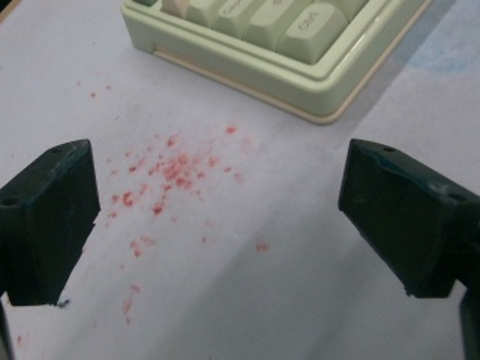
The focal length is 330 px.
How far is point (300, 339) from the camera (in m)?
0.103
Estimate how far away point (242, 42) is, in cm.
14.0
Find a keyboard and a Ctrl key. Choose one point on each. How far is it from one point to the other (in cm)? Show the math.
Keyboard: pixel (296, 51), depth ≈ 12.4 cm
Ctrl key: pixel (314, 32), depth ≈ 11.9 cm
Offset in the image plane ≈ 0.7 cm
Depth offset = 12.4 - 11.9 = 0.5 cm
Distance = √(offset in the image plane² + depth offset²) = √(0.7² + 0.5²) = 0.9 cm
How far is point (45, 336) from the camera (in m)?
0.145
